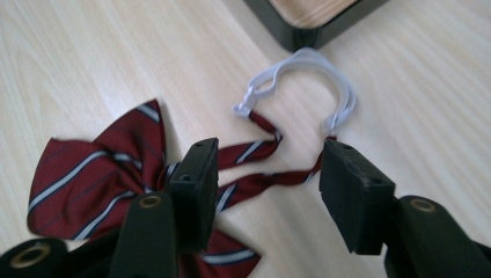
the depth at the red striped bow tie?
15.1 centimeters

